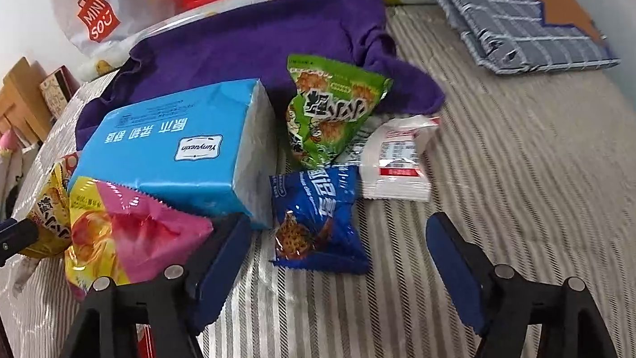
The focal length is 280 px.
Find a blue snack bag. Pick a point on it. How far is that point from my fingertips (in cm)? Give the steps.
Where the fingertips would meet: at (340, 219), depth ≈ 12.9 cm
Blue snack bag: at (316, 237), depth ≈ 14.2 cm
Forward = object depth - fingertip depth = 14.2 - 12.9 = 1.3 cm
Right of the fingertips ≈ -1.3 cm
Down from the fingertips ≈ 1.4 cm
Straight-line distance = √(forward² + right² + down²) = √(1.3² + (-1.3)² + 1.4²) = 2.3 cm
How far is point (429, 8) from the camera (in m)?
0.348
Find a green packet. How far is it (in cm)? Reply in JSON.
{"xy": [337, 97], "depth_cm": 16.5}
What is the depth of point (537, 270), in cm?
11.8
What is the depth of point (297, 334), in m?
0.117
